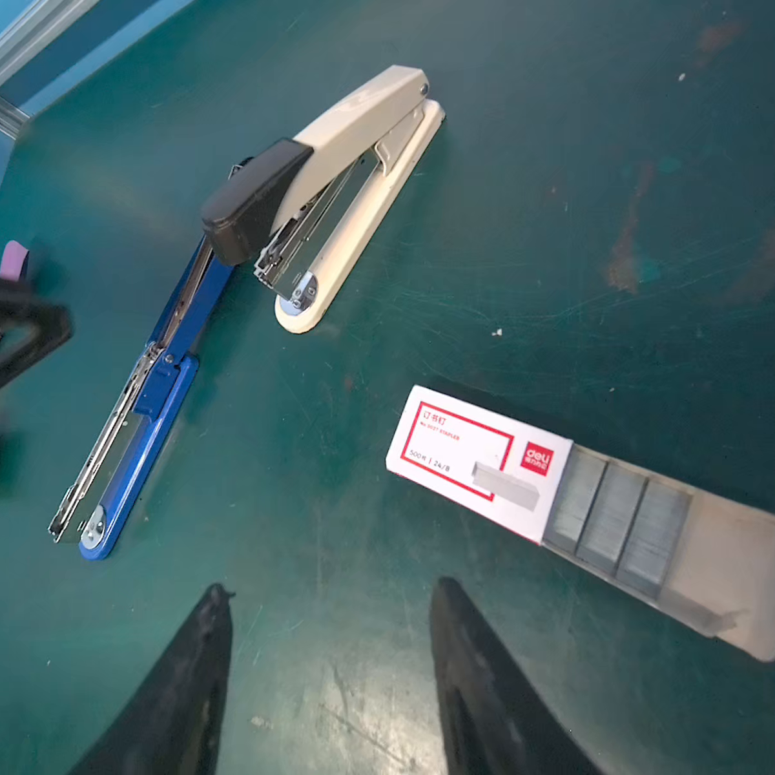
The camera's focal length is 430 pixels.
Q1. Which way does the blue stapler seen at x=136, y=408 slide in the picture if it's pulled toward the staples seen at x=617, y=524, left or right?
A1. Right.

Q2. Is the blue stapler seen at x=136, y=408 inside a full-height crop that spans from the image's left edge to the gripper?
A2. Yes.

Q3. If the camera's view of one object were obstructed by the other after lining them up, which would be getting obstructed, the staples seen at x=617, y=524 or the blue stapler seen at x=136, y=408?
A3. The blue stapler.

